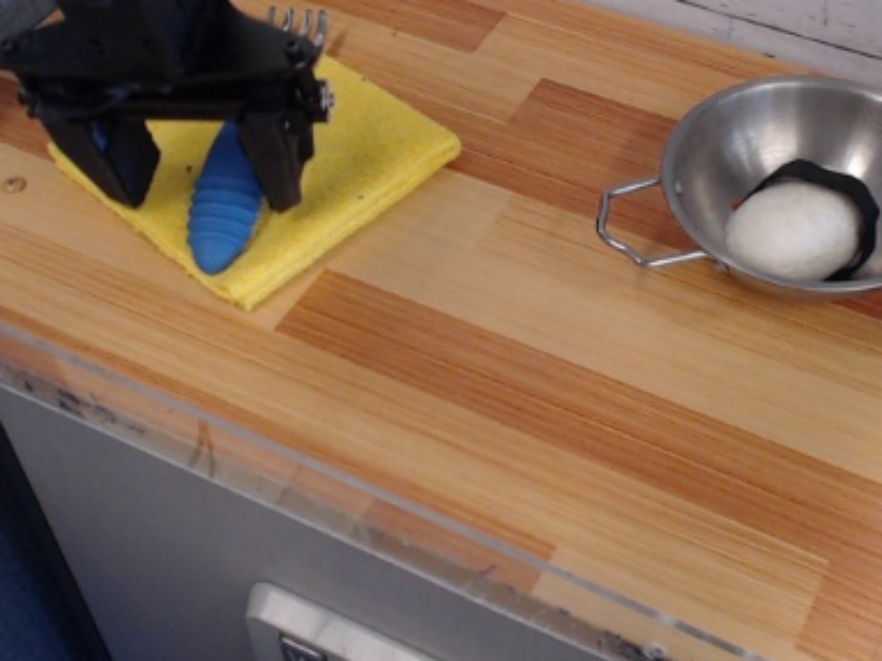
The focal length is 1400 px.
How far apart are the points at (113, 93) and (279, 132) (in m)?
0.057
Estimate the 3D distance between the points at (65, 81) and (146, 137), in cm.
4.8
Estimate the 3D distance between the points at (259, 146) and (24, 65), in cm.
7.4
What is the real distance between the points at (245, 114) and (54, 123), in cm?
6.2
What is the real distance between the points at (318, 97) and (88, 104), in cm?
7.5
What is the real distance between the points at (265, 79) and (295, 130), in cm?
1.9
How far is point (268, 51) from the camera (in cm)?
41.8
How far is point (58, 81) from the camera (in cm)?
43.6
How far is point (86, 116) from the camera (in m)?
0.438
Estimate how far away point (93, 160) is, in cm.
45.1
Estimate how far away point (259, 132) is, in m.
0.430
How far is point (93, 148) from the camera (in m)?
0.445
